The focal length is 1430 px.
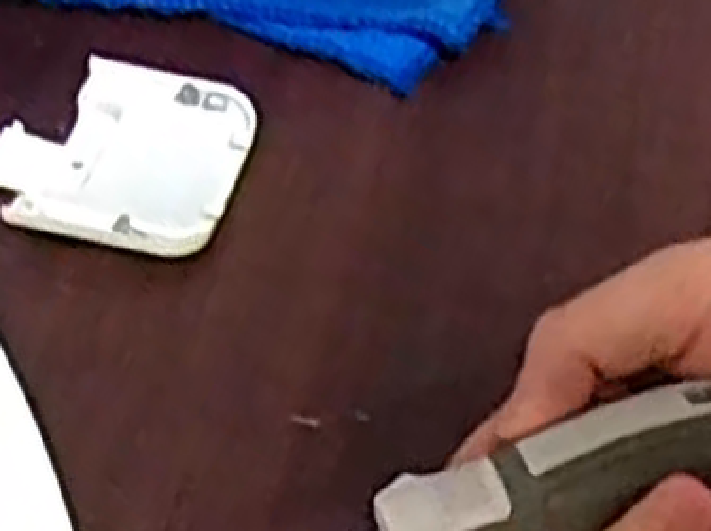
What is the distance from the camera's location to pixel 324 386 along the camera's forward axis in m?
0.39

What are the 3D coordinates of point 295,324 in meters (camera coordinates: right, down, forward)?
(-0.017, 0.017, 0.409)

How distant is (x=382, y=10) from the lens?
1.582 feet

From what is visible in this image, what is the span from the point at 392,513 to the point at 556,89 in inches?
8.14

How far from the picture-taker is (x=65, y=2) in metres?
0.50

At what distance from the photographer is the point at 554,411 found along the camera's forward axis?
307mm

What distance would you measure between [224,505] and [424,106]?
0.513ft

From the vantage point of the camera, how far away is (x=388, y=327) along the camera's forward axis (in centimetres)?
40.6

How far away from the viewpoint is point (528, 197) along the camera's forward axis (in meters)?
0.44

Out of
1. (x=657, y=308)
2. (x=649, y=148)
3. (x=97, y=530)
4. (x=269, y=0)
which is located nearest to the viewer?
(x=657, y=308)

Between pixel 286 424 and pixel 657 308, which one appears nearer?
pixel 657 308

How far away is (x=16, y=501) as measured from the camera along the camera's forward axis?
0.35 metres

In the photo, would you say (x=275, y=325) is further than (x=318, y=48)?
No

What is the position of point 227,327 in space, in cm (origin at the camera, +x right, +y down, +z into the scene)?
(-3.6, 1.8, 40.7)

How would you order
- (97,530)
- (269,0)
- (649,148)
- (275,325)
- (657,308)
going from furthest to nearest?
(269,0) > (649,148) > (275,325) > (97,530) > (657,308)

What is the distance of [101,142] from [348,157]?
0.08m

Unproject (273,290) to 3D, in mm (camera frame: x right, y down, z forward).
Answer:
(-24, 7, 416)

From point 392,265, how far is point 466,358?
0.130 feet

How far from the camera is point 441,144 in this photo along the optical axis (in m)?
0.45

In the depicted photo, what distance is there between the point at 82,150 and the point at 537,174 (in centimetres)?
14.4

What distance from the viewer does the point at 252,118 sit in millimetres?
448

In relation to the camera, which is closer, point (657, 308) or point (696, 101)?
point (657, 308)

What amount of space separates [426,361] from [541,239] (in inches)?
2.24
